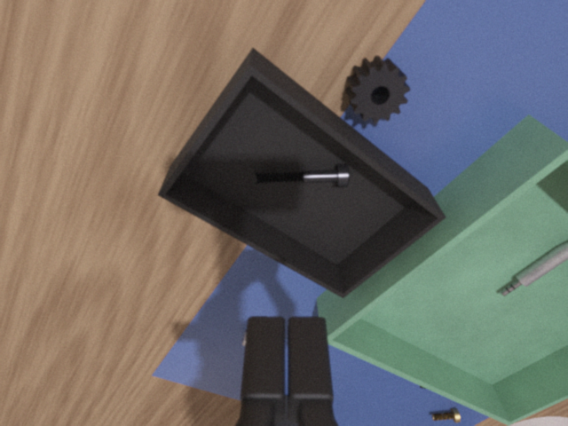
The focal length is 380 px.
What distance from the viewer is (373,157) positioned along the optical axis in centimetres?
16.4

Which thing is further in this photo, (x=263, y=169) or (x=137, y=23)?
(x=263, y=169)

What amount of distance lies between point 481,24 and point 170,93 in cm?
13.2

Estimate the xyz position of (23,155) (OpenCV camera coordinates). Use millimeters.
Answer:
(-125, -27, 184)

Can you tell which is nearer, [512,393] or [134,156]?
[134,156]

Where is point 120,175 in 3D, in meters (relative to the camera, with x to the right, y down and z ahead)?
(-0.082, -0.019, 0.192)

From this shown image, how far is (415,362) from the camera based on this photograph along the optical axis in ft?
0.861

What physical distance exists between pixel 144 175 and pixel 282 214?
2.88 inches

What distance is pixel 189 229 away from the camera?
0.213m

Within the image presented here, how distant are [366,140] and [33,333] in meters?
0.255

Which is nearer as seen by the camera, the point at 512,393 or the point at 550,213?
the point at 550,213

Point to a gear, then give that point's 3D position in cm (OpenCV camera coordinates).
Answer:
(383, 95), at (4.2, -5.0, 16.2)

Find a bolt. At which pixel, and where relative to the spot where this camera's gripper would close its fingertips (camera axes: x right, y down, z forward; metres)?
(447, 415), offset (0.142, 0.144, 0.228)

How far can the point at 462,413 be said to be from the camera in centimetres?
34.5

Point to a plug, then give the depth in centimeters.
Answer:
(540,268), 22.4 centimeters

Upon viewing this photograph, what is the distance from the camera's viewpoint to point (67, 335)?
266mm

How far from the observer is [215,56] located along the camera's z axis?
16.0 centimetres

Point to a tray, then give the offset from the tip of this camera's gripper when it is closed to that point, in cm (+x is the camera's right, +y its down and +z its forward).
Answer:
(297,212), offset (0.7, -3.2, 9.9)

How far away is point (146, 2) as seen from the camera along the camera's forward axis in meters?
0.147

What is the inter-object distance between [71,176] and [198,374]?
0.182 meters

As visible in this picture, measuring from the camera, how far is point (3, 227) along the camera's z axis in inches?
8.24
